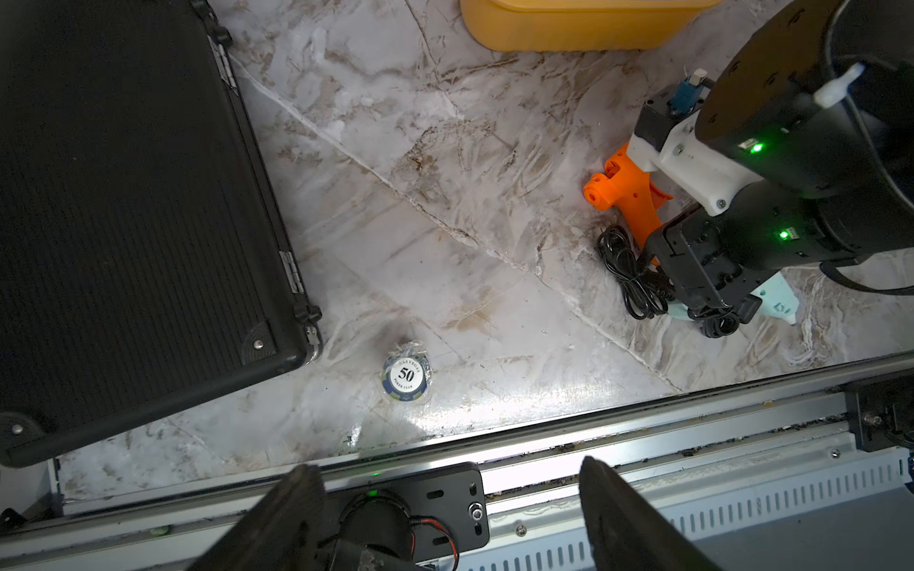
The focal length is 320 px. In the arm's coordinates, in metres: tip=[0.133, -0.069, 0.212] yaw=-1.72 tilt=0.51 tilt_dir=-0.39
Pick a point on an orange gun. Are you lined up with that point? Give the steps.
Orange gun: pixel (623, 189)
Going straight down, the gripper lands at: (424, 370)
Gap right in the image ≈ 0.185 m
Gap up in the image ≈ 0.147 m
Image right, in the arm's axes = (cos(yaw), sin(yaw)) = (cos(-1.72), sin(-1.72)) = (-0.149, -0.989)
Image up, in the arm's axes = (-sin(yaw), cos(yaw)) = (0.989, -0.149)
Move = gap right × image right + gap up × image up = 0.185 × (-0.149, -0.989) + 0.147 × (0.989, -0.149) = (0.118, -0.205) m
Target = tip + move = (0.133, -0.069) + (0.118, -0.205) = (0.251, -0.274) m
Length of the move = √(0.118² + (-0.205)²) = 0.237 m
Lined up (within 0.02 m)? 0.237 ≥ 0.02, so no
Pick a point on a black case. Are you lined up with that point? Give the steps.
Black case: pixel (150, 282)
Going straight down, the gripper lands at: (424, 370)
Gap right in the image ≈ -0.184 m
Gap up in the image ≈ 0.063 m
Image right, in the arm's axes = (cos(yaw), sin(yaw)) = (cos(-1.72), sin(-1.72)) = (-0.149, -0.989)
Image up, in the arm's axes = (-sin(yaw), cos(yaw)) = (0.989, -0.149)
Move = gap right × image right + gap up × image up = -0.184 × (-0.149, -0.989) + 0.063 × (0.989, -0.149) = (0.090, 0.173) m
Target = tip + move = (0.133, -0.069) + (0.090, 0.173) = (0.223, 0.104) m
Length of the move = √(0.090² + 0.173²) = 0.195 m
Lined up (within 0.02 m)? 0.195 ≥ 0.02, so no
